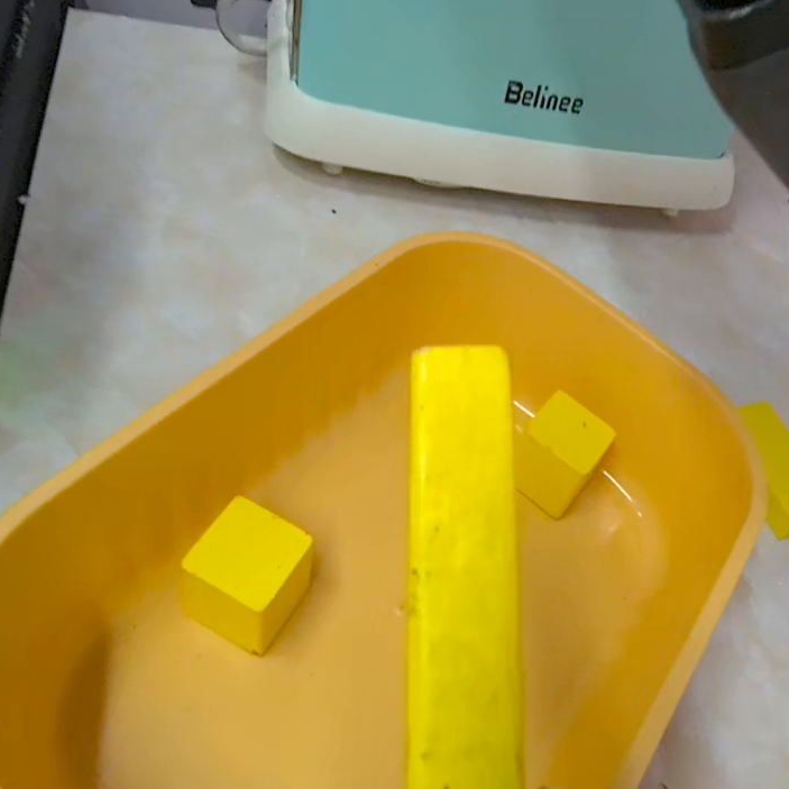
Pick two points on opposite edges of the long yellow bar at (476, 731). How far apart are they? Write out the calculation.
True size ≈ 1.4 cm
Opposite edges: (408, 733), (522, 731)
Size in pixels = √((522 − 408)² + (733 − 731)²) = 114 px
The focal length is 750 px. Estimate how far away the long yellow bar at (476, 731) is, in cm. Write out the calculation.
Depth = focal length × true size ÷ size in pixels = 750 × 1.4 ÷ 114 = 9.2 cm
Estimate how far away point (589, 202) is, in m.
0.455
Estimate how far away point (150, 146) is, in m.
0.384
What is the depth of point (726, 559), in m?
0.245
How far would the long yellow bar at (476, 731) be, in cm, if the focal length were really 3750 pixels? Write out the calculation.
Depth = focal length × true size ÷ size in pixels = 3750 × 1.4 ÷ 114 = 46.1 cm
